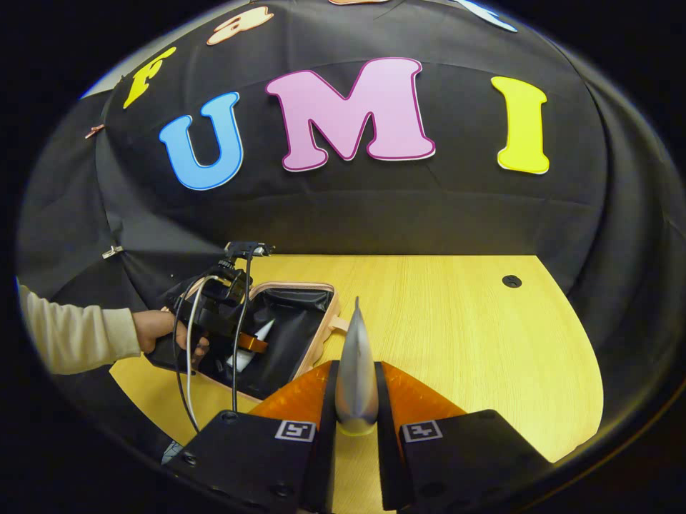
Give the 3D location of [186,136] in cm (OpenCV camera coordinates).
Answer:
(-45.0, -39.3, 44.6)

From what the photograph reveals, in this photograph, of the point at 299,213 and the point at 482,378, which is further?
the point at 299,213

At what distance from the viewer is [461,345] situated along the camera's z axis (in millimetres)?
356

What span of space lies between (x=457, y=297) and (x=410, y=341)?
0.181 meters

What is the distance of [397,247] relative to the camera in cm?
63.8

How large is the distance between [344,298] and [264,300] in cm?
20.0

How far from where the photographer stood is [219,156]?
1.627 ft

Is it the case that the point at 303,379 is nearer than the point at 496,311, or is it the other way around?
the point at 303,379

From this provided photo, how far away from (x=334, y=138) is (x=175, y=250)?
2.224 feet

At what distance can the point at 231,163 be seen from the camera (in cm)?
50.9

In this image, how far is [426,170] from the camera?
46.9 centimetres

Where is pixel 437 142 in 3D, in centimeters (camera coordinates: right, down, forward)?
(20.7, -29.2, 41.8)

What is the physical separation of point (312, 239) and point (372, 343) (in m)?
0.389

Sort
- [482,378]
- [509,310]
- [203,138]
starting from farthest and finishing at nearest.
[203,138] > [509,310] > [482,378]

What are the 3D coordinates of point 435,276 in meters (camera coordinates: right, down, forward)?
(0.245, 0.058, 0.568)

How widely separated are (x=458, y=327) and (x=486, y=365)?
0.116m

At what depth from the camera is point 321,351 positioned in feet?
1.261

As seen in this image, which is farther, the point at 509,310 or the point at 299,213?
the point at 299,213

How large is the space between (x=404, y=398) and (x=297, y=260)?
69.0 centimetres

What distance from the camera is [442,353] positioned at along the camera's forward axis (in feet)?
1.159

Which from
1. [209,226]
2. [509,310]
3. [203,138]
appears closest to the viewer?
[509,310]

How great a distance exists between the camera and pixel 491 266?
555 millimetres

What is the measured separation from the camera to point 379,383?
0.341 feet
